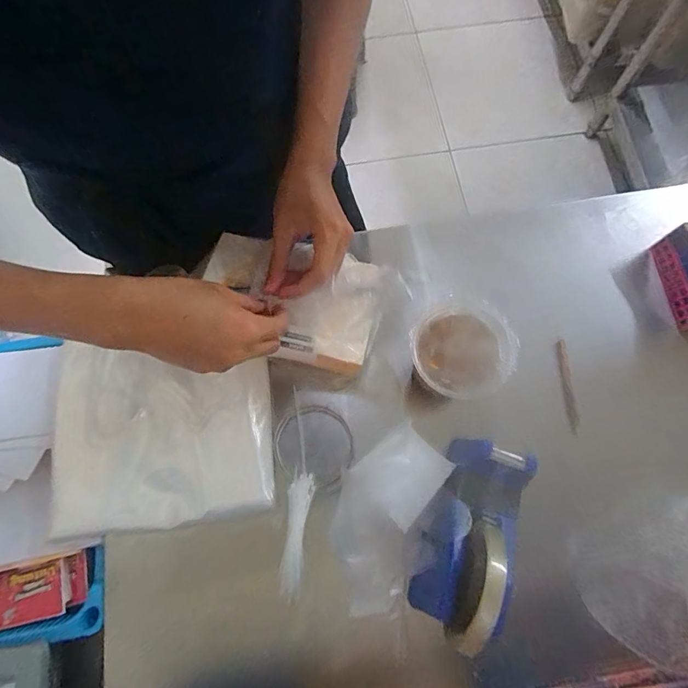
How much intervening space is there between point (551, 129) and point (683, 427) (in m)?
1.65

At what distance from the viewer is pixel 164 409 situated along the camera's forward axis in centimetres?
42.4

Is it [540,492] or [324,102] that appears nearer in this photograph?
[324,102]

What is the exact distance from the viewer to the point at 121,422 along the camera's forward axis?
417mm

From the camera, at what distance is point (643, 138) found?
136.4cm

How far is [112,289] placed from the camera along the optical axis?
28.5cm

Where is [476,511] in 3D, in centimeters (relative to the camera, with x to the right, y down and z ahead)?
(11.3, 14.3, 36.0)

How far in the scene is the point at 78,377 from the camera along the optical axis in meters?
0.43

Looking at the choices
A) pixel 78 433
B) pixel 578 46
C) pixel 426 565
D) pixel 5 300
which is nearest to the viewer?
pixel 5 300

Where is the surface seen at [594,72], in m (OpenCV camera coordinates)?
(0.888, -0.966, 1.498)

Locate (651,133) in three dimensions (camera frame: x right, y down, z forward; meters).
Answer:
(0.989, -0.679, 1.358)

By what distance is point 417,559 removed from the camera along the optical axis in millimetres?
373

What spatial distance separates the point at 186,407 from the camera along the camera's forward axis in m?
0.43

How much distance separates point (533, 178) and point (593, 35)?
0.47 m

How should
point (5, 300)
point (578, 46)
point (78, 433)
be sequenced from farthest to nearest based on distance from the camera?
point (578, 46)
point (78, 433)
point (5, 300)

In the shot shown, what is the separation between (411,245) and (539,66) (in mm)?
1807

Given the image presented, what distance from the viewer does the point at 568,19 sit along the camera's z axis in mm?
1500

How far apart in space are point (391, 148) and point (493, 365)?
57.43 inches

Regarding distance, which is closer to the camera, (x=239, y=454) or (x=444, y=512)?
(x=444, y=512)

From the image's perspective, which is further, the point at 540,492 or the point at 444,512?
the point at 540,492

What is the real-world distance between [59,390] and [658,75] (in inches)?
73.71

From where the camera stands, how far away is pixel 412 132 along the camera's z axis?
161.0 centimetres

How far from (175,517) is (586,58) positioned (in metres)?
1.92
